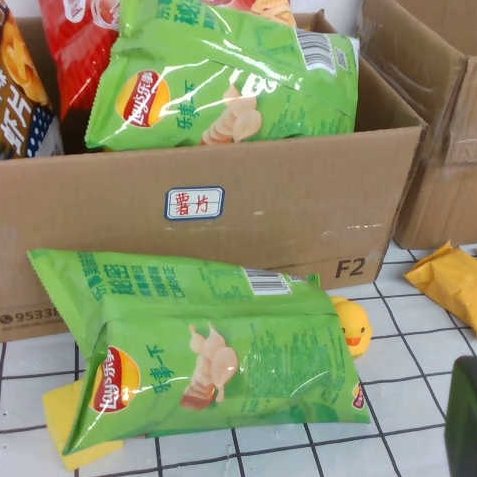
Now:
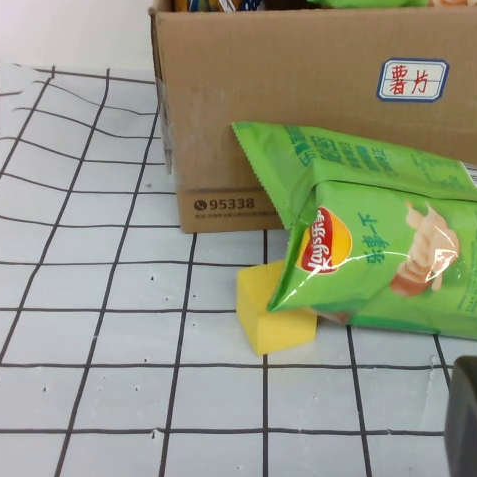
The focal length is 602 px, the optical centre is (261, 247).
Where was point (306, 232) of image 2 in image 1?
[99, 370]
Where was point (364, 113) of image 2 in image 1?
[156, 231]
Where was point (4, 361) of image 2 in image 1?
out of view
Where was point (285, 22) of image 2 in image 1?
[68, 167]
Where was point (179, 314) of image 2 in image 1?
out of view
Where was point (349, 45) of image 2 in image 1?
[132, 181]
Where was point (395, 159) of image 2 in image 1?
[184, 276]
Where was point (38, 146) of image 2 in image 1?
out of view
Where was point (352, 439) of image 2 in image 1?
out of view
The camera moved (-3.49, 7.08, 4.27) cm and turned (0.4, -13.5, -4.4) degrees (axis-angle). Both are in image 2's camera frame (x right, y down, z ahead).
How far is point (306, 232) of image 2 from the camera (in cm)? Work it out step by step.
In image 1: (99, 370)
Lens distortion: small
Without the rotation = (99, 370) rotated by (-0.4, 13.5, 4.4) degrees = (236, 363)
Disparity in y = 363 − 232 = 131 px
Pixels from centre = 363 − 247 = 116 px
Depth = (focal length × move down − pixels from centre × move ahead) ÷ disparity = (602 × 7.08 − 116 × 4.27) ÷ 131 = (4262.16 − 495.32) ÷ 131 = 3766.84 ÷ 131 = 28.8 cm
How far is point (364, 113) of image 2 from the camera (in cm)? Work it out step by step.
In image 1: (156, 231)
Lens distortion: small
Without the rotation = (156, 231) rotated by (-0.4, 13.5, 4.4) degrees = (300, 233)
Disparity in y = 233 − 113 = 120 px
Pixels from centre = 233 − 247 = -14 px
Depth = (focal length × move down − pixels from centre × move ahead) ÷ disparity = (602 × 7.08 − (-14) × 4.27) ÷ 120 = (4262.16 − (-59.78)) ÷ 120 = 4321.94 ÷ 120 = 36.0 cm
